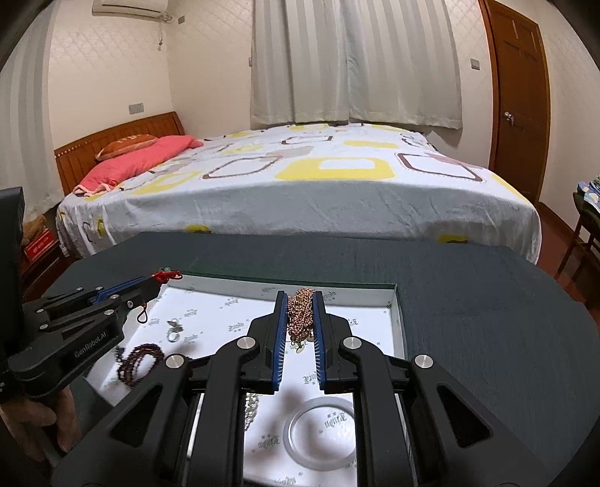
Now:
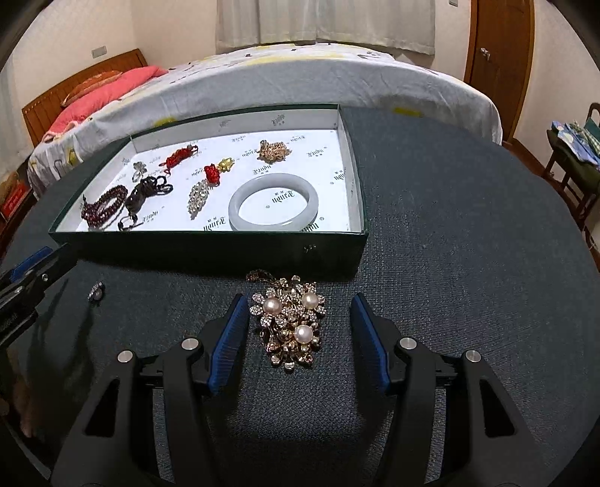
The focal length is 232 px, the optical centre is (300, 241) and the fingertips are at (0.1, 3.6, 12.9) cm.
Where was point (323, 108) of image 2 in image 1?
[379, 288]
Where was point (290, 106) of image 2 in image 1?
[343, 283]
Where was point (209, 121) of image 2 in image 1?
[251, 284]
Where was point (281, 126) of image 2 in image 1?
[331, 301]
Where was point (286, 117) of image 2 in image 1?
[337, 294]
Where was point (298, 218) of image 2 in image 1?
[353, 456]
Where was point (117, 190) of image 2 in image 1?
[151, 350]
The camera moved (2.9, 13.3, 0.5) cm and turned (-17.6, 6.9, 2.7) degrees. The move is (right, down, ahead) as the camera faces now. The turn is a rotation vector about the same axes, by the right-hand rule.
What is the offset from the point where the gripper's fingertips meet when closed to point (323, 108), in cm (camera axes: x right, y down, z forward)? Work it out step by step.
In image 1: (379, 288)
Lens distortion: too large to triangulate
Depth ≈ 24.6 cm
Right of the camera ≈ 2.9 cm
Down from the camera ≈ -16.1 cm
Offset = (right, down, depth) − fingertips = (2.9, -16.1, 24.6) − (0.1, 3.6, 12.9) = (2.8, -19.7, 11.7) cm
Between the fingers? no
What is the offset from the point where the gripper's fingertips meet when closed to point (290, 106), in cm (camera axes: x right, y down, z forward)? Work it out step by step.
In image 1: (343, 283)
Lens distortion: too large to triangulate
Depth ≈ 24.8 cm
Right of the camera ≈ -1.2 cm
Down from the camera ≈ -16.6 cm
Offset = (right, down, depth) − fingertips = (-1.2, -16.6, 24.8) − (0.1, 3.6, 12.9) = (-1.3, -20.2, 11.9) cm
Between the fingers? no
